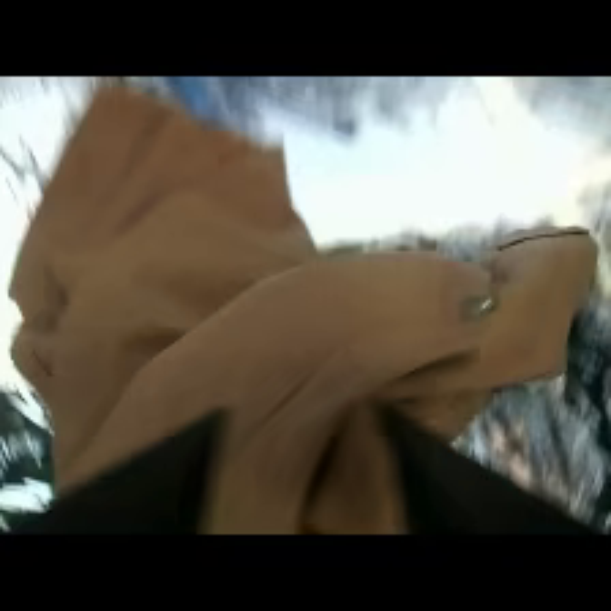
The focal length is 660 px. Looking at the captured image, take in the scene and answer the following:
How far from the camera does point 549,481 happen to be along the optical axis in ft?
1.315

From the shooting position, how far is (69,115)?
16.48 inches

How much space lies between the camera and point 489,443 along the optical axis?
40.3 centimetres

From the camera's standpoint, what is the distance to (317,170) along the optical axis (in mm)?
449

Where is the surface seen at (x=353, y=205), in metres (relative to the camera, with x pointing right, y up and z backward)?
(0.046, 0.075, -0.443)

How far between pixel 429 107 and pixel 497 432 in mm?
242

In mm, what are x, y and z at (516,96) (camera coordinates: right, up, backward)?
(178, 169, -504)

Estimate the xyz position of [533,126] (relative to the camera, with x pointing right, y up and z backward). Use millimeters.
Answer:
(187, 143, -494)

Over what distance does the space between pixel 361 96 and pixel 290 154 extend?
0.077 meters

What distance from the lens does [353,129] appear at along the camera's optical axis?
1.534 feet

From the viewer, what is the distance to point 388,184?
45.4 centimetres

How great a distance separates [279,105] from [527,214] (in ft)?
0.633

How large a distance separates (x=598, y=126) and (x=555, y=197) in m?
0.082

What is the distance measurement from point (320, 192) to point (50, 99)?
18.5 centimetres

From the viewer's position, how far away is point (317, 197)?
0.442 meters

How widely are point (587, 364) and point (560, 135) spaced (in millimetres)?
182

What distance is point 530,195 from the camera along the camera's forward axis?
471 millimetres

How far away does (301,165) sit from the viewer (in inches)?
17.67
